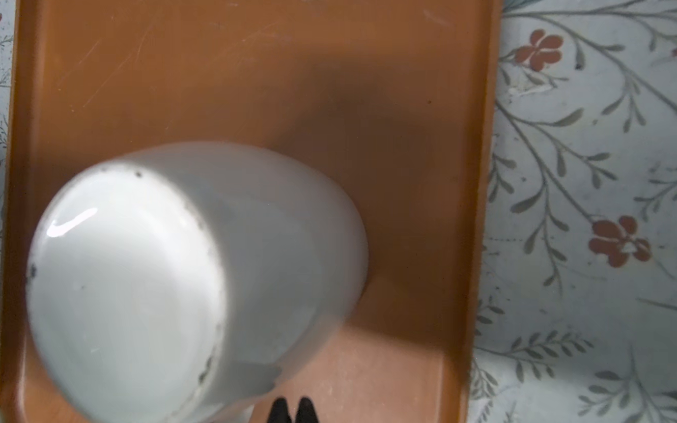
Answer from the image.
How far does the camera sit from the tray at [246, 29]?
17.2cm, roughly.
How far is the white mug at [130, 294] from me, looking through this camera?
It's roughly 6.4cm from the lens.
Let me check the distance from the tray at [246, 29] to the white mug at [130, 294].
Straight line: 14.9cm.
Range to point [169, 187]?
Depth: 6.2cm.
Point [473, 291] is how far from the camera?
About 13.9cm.
Can you tell how far point [173, 14] is from the camera?
I'd estimate 18.1cm.
